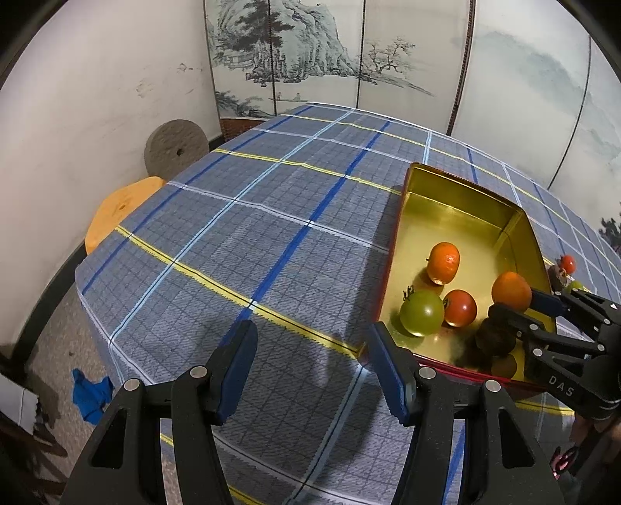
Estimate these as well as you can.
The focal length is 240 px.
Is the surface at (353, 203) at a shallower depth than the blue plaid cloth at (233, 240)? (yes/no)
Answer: no
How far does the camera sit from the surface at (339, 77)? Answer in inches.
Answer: 35.2 in
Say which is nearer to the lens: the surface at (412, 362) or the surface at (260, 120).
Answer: the surface at (412, 362)
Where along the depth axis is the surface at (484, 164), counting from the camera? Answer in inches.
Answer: 15.4 in
